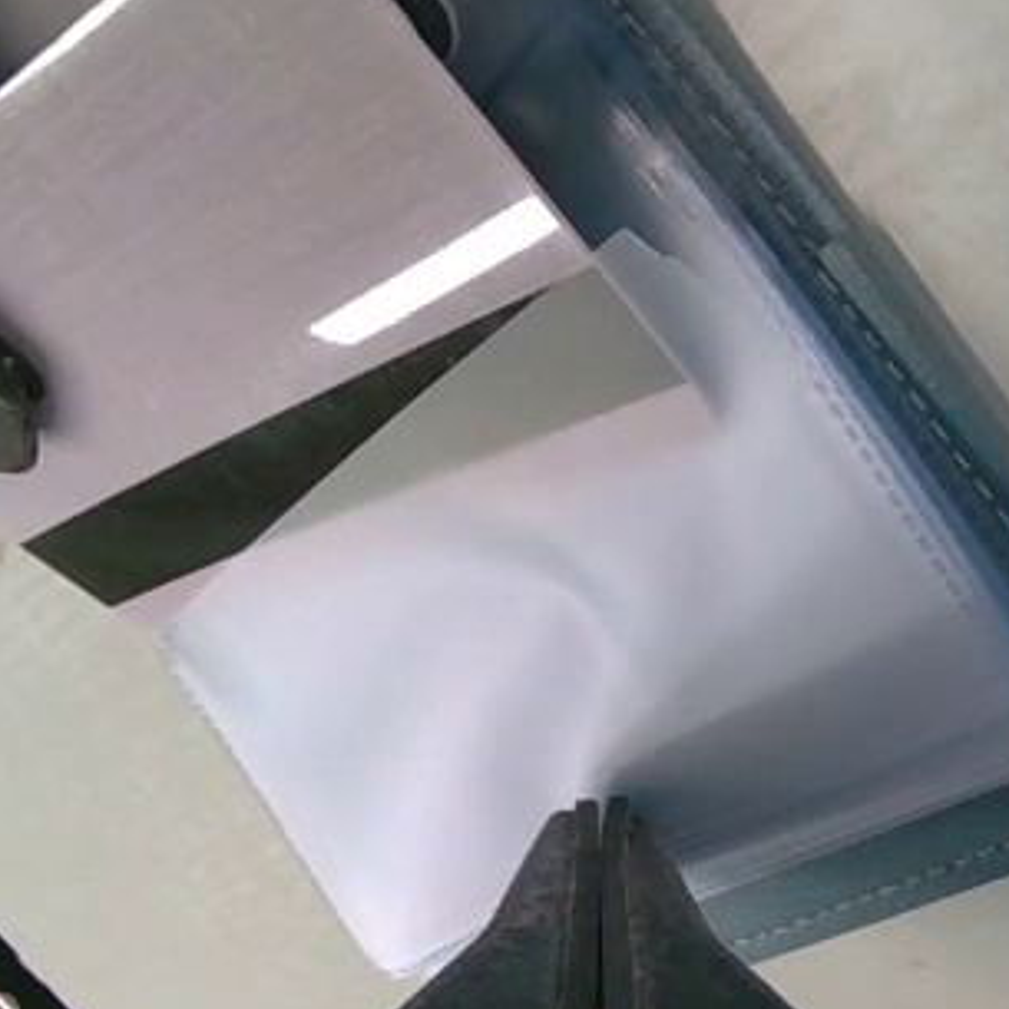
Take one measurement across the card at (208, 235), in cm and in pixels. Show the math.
Real size ≈ 3.7 cm
Edge pixels: (96, 5), (293, 410)
Size in pixels = sqrt((293 - 96)^2 + (410 - 5)^2) = 450 px
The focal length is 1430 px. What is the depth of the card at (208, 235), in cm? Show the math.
Depth = focal length * real size / size in pixels = 1430 * 3.7 / 450 = 11.8 cm
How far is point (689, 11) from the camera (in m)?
0.108
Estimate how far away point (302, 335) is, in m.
0.127
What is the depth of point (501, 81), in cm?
11.1
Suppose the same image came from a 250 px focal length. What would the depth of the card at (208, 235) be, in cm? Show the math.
Depth = focal length * real size / size in pixels = 250 * 3.7 / 450 = 2.1 cm
